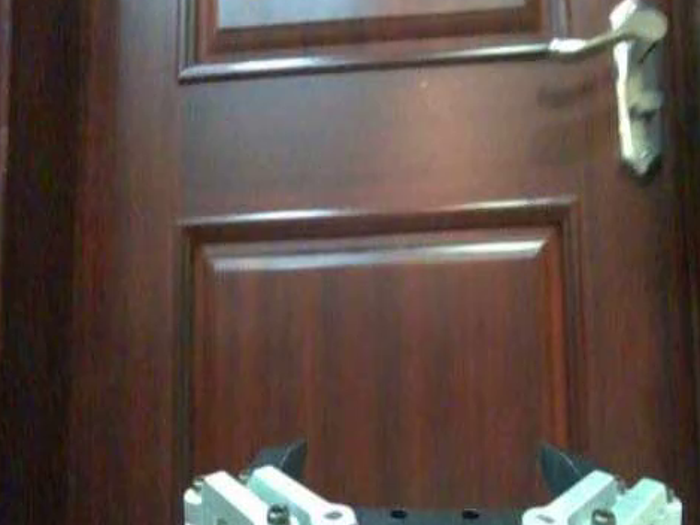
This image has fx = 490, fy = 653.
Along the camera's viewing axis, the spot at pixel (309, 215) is 56.1 cm out.
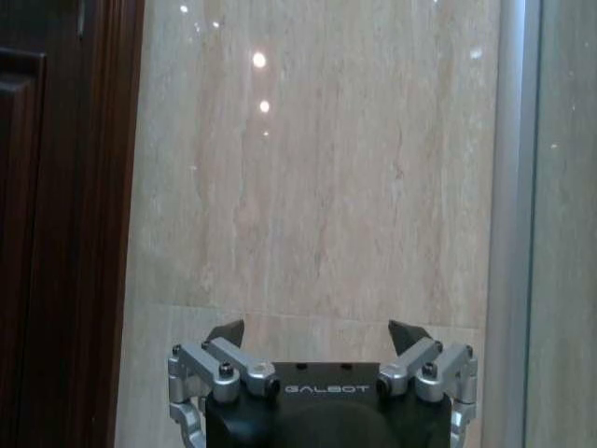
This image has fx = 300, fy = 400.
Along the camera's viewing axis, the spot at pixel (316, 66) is 42.3 cm out.
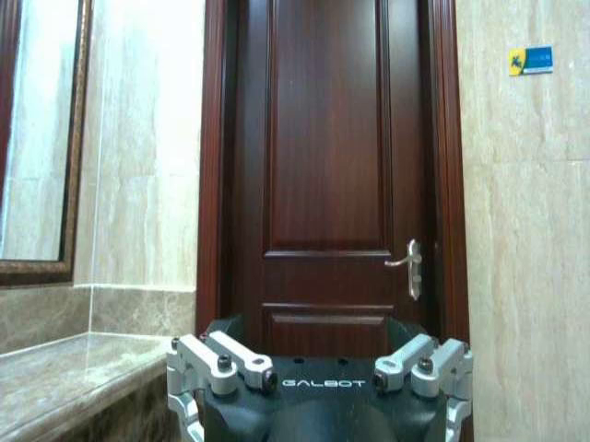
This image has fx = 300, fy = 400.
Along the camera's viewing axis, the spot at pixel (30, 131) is 109.1 cm out.
